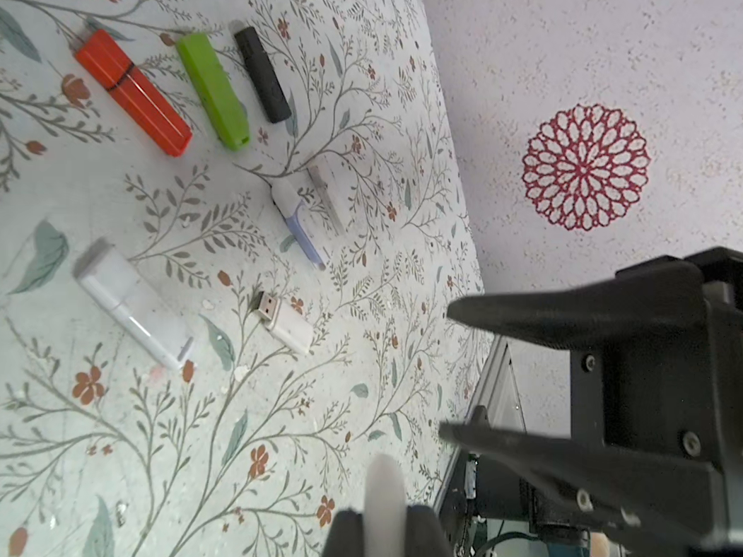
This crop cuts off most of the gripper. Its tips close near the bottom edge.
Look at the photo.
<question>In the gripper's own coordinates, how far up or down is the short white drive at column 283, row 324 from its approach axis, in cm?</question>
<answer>Down by 6.4 centimetres</answer>
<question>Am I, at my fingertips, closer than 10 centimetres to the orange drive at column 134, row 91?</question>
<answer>No</answer>
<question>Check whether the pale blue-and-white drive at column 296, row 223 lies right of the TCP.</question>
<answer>No</answer>
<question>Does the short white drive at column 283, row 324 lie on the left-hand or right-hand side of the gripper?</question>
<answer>Left</answer>
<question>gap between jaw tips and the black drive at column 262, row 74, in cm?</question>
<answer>Roughly 25.2 centimetres</answer>
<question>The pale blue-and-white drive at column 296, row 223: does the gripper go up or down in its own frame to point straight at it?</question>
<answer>Down</answer>
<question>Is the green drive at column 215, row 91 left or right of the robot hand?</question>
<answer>Left</answer>
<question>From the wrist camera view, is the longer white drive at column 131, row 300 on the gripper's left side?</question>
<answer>Yes</answer>
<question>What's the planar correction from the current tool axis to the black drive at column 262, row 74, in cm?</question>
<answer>Left by 7.8 centimetres / up by 5.5 centimetres</answer>
